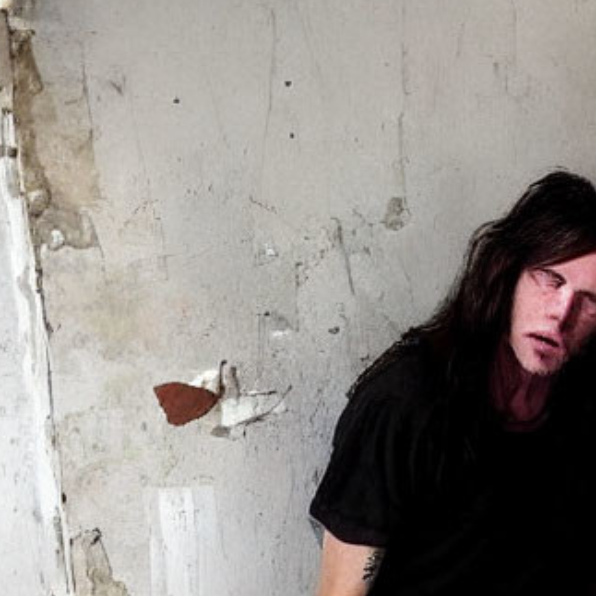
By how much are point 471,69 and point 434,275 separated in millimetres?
388

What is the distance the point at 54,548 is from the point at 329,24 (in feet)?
3.41

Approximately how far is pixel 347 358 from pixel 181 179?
472 mm

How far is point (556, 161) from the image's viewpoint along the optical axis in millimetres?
2680

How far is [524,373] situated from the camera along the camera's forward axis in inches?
101

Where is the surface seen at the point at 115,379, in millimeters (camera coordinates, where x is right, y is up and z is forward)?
(-314, -141, 2361)

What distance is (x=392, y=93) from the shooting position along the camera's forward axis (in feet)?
8.28

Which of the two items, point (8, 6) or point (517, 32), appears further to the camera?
point (517, 32)

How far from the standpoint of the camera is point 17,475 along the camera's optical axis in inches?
93.7

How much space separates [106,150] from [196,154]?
0.52 feet

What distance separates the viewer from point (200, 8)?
2.34 m

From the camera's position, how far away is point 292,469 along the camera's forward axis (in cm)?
254

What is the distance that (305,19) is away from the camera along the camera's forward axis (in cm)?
243

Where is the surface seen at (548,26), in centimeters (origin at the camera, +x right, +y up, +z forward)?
(48, 51, 263)

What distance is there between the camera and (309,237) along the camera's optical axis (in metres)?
2.49

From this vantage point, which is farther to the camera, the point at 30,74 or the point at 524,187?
the point at 524,187

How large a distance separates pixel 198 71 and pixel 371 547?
2.89ft

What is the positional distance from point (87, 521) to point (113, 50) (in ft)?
2.61

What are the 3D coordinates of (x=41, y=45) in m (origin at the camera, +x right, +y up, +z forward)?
(-0.41, 0.40, 2.24)

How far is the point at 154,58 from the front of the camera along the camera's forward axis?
2.32 metres
